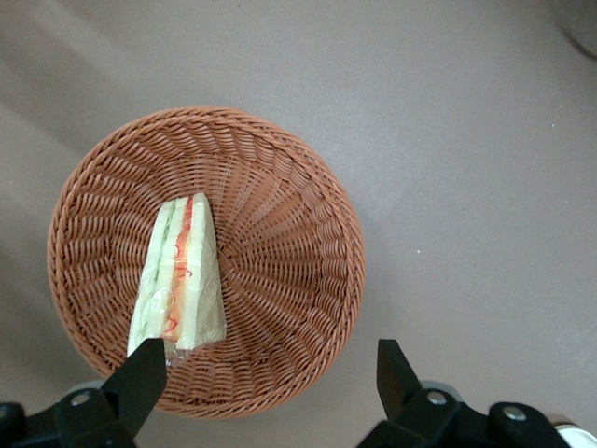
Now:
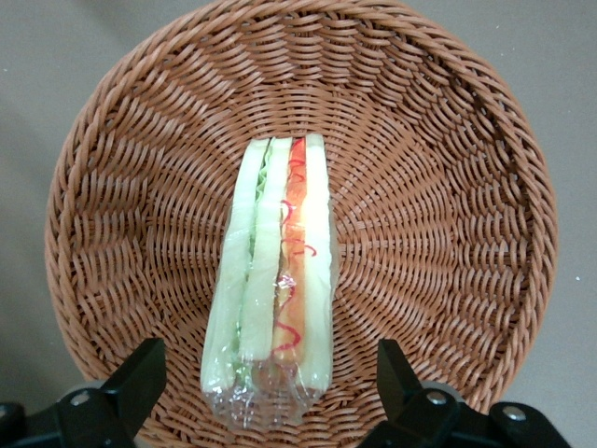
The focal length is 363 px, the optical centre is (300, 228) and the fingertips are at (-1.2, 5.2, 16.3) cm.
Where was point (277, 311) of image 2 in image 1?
[165, 311]
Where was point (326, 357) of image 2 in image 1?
[193, 333]
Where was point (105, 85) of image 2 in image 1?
[64, 192]
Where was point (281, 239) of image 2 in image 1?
[172, 269]
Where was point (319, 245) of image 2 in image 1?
[194, 269]
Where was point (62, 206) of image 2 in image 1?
[56, 266]
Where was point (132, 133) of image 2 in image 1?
[90, 213]
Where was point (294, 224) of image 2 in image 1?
[180, 259]
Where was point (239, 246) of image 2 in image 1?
[149, 277]
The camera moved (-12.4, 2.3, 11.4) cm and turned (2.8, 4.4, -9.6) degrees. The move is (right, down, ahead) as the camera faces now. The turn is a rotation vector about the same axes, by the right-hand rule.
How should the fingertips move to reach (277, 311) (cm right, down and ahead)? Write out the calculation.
Same point in image 1: (165, 311)
Lens distortion: small
Corrected for the turn = (165, 311) rotated by (-2.8, -4.4, 9.6) degrees = (116, 306)
Shift in x = 116 - 277 = -161 px
Pixels from centre = 116 - 300 = -184 px
Depth = (focal length * move right - pixels from centre * move ahead) / shift = (363 * (-12.4) - (-184) * 11.4) / (-161) = (-4501.2 - (-2097.6)) / (-161) = -2403.6 / (-161) = 14.9 cm
Right of the camera = (x - centre x) * depth / focal length = (277 - 300) * 14.9 / 363 = -0.9 cm
Down from the camera = (y - centre y) * depth / focal length = (311 - 228) * 14.9 / 363 = 3.4 cm
Offset = (right, down, depth) - fingertips = (-0.9, 3.4, 14.9) - (-1.2, 5.2, 16.3) = (0.3, -1.8, -1.4) cm
Is that point where the fingertips would close? no
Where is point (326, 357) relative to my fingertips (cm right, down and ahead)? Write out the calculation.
Same point in image 1: (193, 333)
Lens distortion: small
Corrected for the turn = (193, 333) rotated by (-2.8, -4.4, 9.6) degrees = (142, 333)
Shift in x = 142 - 326 = -184 px
Pixels from centre = 142 - 300 = -158 px
Depth = (focal length * move right - pixels from centre * move ahead) / shift = (363 * (-12.4) - (-158) * 11.4) / (-184) = (-4501.2 - (-1801.2)) / (-184) = -2700 / (-184) = 14.7 cm
Right of the camera = (x - centre x) * depth / focal length = (326 - 300) * 14.7 / 363 = 1.1 cm
Down from the camera = (y - centre y) * depth / focal length = (357 - 228) * 14.7 / 363 = 5.2 cm
Offset = (right, down, depth) - fingertips = (1.1, 5.2, 14.7) - (-1.2, 5.2, 16.3) = (2.3, 0.0, -1.6) cm
Is that point where the fingertips would close? maybe
